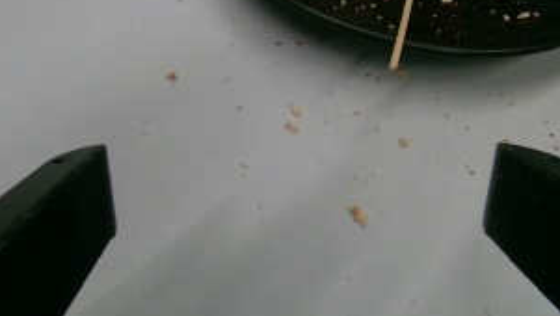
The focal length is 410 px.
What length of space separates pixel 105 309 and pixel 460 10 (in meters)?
0.19

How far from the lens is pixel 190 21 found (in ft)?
0.60

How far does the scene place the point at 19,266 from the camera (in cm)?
6.1

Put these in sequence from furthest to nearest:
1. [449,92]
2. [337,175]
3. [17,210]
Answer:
[449,92]
[337,175]
[17,210]

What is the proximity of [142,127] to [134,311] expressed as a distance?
66 mm

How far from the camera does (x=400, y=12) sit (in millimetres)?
179

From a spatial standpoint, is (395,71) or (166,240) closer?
(166,240)

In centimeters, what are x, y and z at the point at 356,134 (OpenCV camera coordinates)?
(2.9, -0.9, 15.9)

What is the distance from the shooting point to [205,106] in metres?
0.16

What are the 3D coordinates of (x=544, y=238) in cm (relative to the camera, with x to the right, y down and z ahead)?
(5.1, 1.5, 8.1)

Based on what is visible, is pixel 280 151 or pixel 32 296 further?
pixel 280 151

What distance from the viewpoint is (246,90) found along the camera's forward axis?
6.50 inches

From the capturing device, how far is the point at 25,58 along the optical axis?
0.533ft

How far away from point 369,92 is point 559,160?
3.66 inches

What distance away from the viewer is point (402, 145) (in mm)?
159

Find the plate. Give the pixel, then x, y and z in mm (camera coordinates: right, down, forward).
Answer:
(514,4), at (108, -71, 188)

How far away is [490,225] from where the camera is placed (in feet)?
0.31

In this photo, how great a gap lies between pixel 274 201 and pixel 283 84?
53 millimetres
